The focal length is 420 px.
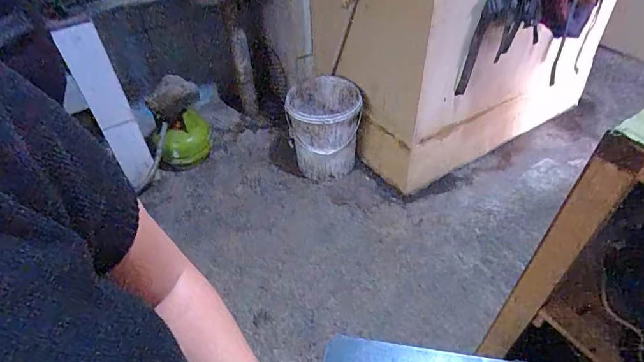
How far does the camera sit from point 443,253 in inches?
60.51

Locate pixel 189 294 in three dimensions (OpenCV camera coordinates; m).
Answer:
(-0.118, 0.101, 0.371)

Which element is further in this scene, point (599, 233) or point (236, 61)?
point (236, 61)

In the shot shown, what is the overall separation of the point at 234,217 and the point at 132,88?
0.628 metres

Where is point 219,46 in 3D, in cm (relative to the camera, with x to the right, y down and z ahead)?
(-45.3, -59.0, 183.5)

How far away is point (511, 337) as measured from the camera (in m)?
0.701

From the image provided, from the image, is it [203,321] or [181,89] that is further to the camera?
[181,89]

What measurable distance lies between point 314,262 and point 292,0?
1066mm

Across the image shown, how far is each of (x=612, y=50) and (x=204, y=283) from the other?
2.548m

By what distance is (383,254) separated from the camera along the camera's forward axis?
1581 millimetres

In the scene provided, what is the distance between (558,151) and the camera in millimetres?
1850

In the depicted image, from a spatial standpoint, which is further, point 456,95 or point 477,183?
point 477,183

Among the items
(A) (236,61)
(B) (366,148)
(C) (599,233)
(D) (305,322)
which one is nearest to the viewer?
(C) (599,233)

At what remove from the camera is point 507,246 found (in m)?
1.549

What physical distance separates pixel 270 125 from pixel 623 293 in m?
1.454

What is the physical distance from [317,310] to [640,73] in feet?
5.813

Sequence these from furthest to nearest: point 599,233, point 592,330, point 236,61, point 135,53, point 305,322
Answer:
point 236,61 > point 135,53 > point 305,322 > point 592,330 > point 599,233

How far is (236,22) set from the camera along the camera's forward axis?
1760 mm

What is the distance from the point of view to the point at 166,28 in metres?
1.558

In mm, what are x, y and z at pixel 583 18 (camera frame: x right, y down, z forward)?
(962, -597, 1535)

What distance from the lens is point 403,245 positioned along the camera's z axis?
1.601 metres

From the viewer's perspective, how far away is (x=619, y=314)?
0.580m

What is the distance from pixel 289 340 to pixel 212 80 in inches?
49.40
